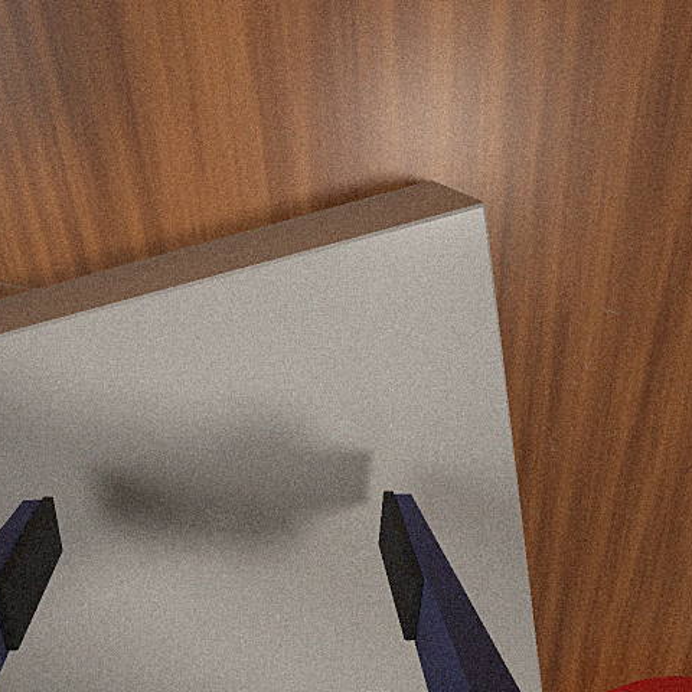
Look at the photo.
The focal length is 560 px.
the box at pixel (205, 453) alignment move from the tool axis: left 0.5cm and up 0.9cm
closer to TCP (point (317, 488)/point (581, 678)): point (317, 488)
